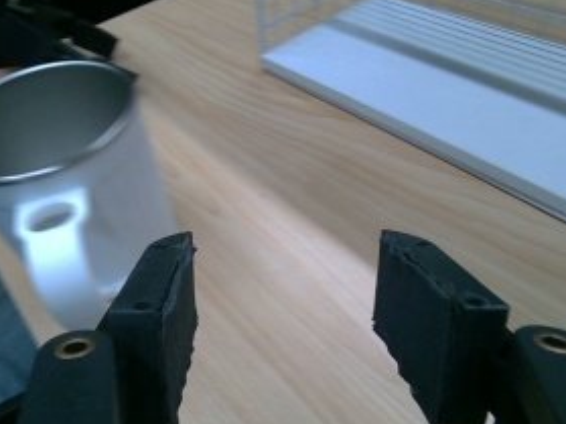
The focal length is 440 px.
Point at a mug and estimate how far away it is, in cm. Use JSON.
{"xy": [47, 199], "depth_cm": 16.7}
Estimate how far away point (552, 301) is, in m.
0.217
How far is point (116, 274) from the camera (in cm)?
19.6
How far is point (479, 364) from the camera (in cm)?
7.2
